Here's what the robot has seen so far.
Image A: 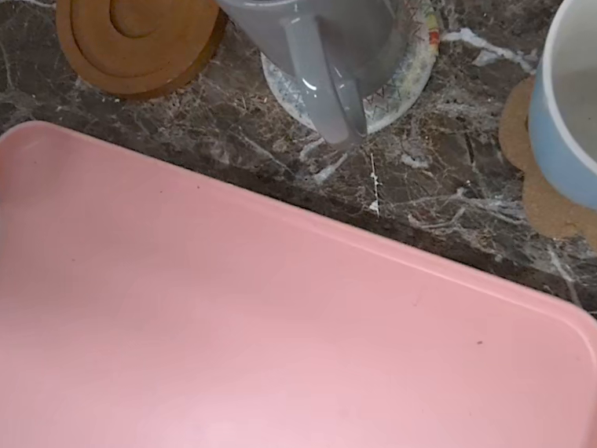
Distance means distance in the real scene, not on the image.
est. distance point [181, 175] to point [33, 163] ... 0.103 metres
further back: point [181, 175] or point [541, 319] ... point [181, 175]
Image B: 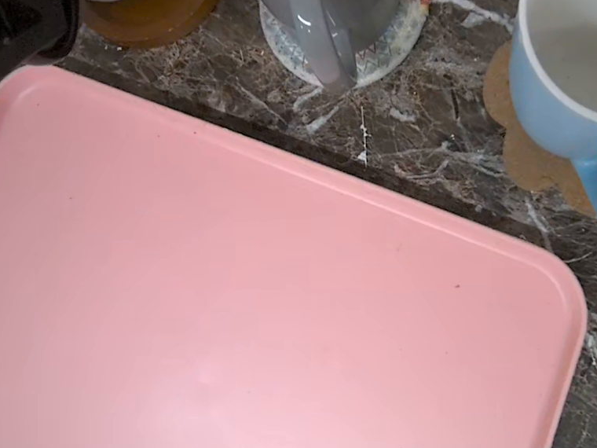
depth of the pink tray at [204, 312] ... 0.327 metres
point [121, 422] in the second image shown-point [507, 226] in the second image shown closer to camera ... point [507, 226] in the second image shown
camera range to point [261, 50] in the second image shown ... 0.335 metres
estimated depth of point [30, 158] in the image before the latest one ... 0.360 metres
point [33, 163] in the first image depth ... 0.360 metres
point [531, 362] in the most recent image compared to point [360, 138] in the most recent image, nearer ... point [531, 362] in the most recent image
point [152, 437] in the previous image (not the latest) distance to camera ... 0.321 metres
